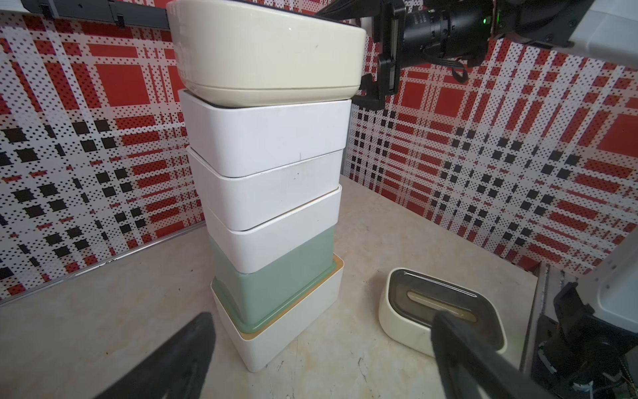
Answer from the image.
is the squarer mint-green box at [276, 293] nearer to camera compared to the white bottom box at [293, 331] Yep.
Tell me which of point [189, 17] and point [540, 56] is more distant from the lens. Point [540, 56].
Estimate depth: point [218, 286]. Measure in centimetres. 36.5 centimeters.
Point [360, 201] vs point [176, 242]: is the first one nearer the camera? Nope.
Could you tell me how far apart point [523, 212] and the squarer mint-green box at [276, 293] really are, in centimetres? 68.1 centimeters.
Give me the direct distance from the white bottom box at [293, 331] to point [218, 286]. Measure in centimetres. 14.5 centimeters.
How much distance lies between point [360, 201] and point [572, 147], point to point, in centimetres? 53.5 centimeters.
